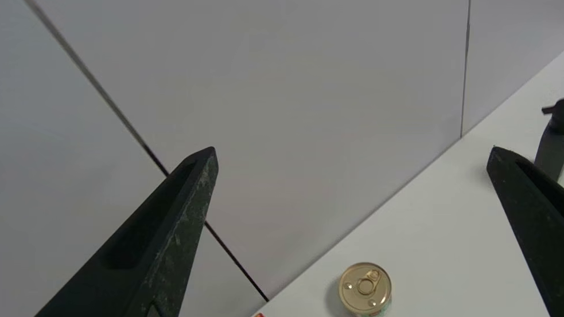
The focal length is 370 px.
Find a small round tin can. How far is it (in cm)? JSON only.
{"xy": [364, 284], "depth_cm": 45.7}
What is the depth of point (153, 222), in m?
0.089
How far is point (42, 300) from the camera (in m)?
0.306
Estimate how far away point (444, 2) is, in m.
0.442
